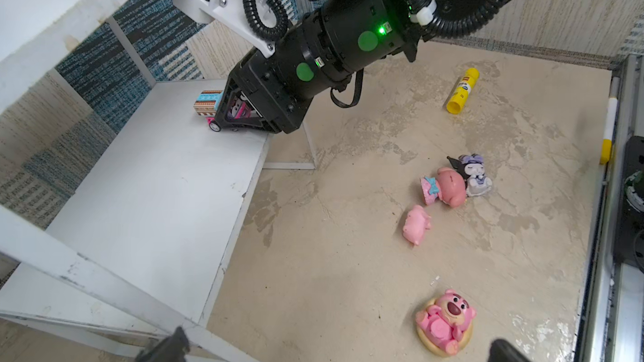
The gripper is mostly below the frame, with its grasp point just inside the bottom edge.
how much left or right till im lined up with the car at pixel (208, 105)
131 millimetres to the left

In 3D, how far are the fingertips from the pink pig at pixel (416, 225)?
312 millimetres

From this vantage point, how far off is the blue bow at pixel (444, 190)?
411 millimetres

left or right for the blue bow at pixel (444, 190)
right

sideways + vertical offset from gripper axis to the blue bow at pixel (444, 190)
149 millimetres to the right, 106 millimetres down

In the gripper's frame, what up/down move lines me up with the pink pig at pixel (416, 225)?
134 millimetres down

